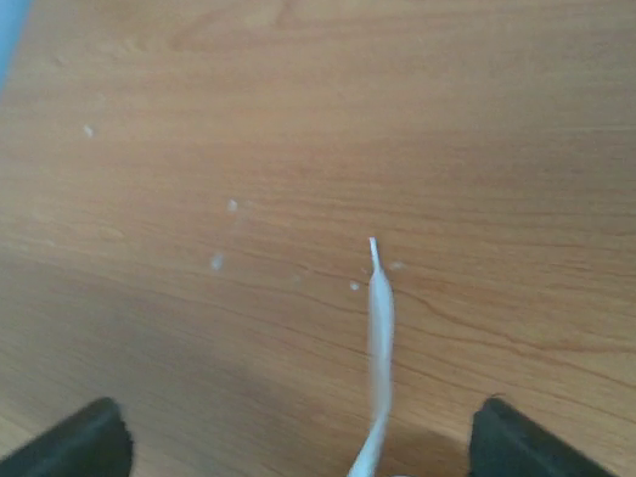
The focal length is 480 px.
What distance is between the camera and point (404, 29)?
11.07 inches

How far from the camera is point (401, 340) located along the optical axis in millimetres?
234

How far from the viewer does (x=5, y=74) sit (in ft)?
1.985

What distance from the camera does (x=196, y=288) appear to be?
31.1 centimetres

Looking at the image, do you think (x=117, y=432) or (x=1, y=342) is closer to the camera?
(x=117, y=432)

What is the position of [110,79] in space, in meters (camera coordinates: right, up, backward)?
(-0.192, 0.146, -0.432)

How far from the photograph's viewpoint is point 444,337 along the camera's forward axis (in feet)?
0.735

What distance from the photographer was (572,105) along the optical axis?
0.224 meters

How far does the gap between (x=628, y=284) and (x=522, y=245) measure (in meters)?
0.043

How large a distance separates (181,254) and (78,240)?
0.422 feet

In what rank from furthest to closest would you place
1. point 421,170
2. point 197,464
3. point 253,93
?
point 253,93
point 197,464
point 421,170

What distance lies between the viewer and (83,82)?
456 mm

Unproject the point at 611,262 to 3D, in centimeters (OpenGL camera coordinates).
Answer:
(12.0, -1.0, -20.0)

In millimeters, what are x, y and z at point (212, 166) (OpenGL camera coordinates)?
(-74, 51, -333)

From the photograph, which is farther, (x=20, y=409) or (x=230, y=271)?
(x=20, y=409)

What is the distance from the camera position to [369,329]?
9.60 inches

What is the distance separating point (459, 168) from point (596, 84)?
6.8 centimetres

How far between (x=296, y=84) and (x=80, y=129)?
0.242m

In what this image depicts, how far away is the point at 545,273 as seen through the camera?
8.29 inches

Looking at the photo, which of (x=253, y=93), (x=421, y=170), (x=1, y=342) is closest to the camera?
(x=421, y=170)

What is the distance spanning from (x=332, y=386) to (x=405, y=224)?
0.301ft

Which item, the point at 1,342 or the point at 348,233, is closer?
the point at 348,233

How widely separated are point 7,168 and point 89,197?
0.170 metres
